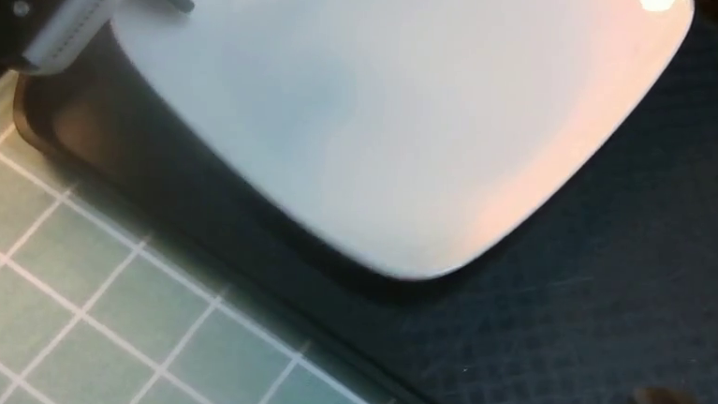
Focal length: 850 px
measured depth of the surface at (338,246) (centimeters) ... 40.3
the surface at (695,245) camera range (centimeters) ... 40.4
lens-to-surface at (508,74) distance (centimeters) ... 43.9
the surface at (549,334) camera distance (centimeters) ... 38.9
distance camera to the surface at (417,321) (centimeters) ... 39.5
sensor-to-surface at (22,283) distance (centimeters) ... 41.3
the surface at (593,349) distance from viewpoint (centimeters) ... 38.5
